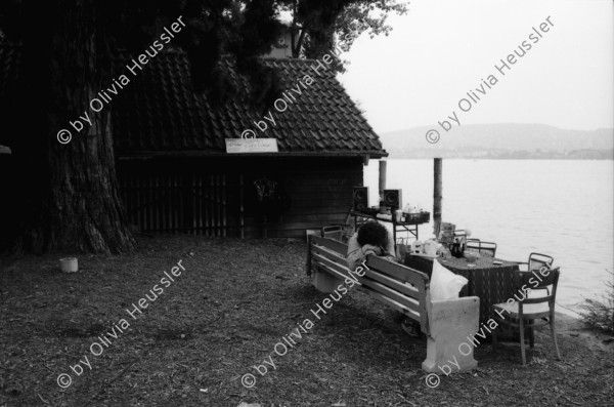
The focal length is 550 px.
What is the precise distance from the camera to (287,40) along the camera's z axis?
2655 cm

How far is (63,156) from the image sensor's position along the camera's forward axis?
9547 millimetres

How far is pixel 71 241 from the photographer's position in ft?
30.9

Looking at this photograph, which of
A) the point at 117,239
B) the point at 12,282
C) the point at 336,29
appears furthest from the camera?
the point at 336,29

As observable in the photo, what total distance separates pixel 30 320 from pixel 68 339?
84 centimetres

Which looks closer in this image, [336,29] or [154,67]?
[154,67]

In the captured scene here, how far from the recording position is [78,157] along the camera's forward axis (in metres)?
9.63

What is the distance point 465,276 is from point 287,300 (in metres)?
2.67

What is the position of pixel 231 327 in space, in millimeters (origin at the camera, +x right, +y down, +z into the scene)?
(-882, 1453, 6477)

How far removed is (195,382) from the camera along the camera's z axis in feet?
16.3

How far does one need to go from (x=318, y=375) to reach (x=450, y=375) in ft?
4.30

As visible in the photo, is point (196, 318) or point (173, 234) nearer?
point (196, 318)

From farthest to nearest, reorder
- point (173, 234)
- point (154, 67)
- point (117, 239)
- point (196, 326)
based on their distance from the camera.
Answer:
1. point (154, 67)
2. point (173, 234)
3. point (117, 239)
4. point (196, 326)

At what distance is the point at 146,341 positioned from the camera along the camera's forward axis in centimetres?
593

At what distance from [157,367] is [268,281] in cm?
376

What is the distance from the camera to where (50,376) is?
4.97 meters

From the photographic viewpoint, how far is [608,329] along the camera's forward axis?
761 cm

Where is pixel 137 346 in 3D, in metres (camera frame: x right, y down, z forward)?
(-1.78, 1.49, 5.79)

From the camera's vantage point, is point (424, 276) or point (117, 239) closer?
point (424, 276)

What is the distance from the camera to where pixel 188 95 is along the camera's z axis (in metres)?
14.0

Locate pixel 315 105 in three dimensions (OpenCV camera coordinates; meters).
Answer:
(0.24, -2.72, 15.30)

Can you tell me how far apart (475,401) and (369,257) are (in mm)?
2111

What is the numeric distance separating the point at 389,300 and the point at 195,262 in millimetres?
4766
